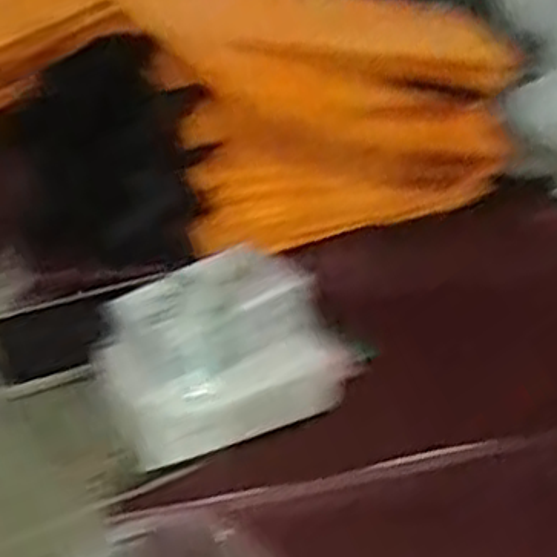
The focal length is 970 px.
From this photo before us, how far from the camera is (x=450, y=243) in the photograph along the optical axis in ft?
2.77

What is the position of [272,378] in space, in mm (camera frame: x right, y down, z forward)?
(-4, 63, 614)

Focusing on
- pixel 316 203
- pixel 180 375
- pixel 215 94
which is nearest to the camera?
pixel 180 375

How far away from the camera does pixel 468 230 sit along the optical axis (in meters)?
0.85

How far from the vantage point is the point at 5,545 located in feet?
1.85

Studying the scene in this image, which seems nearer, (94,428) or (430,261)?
(94,428)

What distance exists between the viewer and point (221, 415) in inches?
23.79

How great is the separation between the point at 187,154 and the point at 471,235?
271mm

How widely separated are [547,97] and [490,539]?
0.50 metres

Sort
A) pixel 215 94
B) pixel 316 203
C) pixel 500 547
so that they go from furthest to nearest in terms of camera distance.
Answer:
1. pixel 316 203
2. pixel 215 94
3. pixel 500 547

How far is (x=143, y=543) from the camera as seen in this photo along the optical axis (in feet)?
1.65

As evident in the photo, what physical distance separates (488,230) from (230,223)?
0.24 metres

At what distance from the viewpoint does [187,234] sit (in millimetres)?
766

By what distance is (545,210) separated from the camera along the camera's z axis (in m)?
0.87

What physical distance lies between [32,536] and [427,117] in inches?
17.69

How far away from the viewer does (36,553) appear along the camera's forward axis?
54.8 cm

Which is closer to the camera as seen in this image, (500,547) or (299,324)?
(500,547)

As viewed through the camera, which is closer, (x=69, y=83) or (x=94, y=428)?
(x=94, y=428)

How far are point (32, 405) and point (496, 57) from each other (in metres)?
0.45

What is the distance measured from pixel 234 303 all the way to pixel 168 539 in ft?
0.52

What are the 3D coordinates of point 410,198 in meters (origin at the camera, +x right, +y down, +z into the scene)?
(0.112, -0.068, 0.827)

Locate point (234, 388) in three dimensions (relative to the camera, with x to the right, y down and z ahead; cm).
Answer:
(-2.8, 6.9, 60.5)

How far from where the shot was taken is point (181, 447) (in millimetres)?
604
